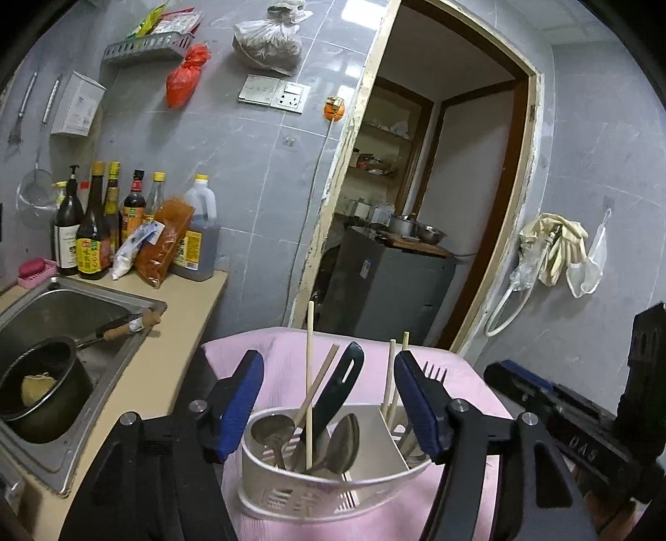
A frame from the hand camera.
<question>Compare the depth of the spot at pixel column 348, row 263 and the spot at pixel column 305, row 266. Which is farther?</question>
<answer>The spot at pixel column 348, row 263</answer>
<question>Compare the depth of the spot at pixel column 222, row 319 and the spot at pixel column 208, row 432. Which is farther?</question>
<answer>The spot at pixel column 222, row 319</answer>
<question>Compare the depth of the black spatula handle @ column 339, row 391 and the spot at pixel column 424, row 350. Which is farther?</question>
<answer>The spot at pixel column 424, row 350</answer>
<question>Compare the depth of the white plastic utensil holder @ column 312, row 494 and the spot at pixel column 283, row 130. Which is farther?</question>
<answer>The spot at pixel column 283, row 130</answer>
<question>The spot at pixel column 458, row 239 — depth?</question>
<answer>1.313 m</answer>
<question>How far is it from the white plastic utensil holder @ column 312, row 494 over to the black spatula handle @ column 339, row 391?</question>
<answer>0.084 m</answer>
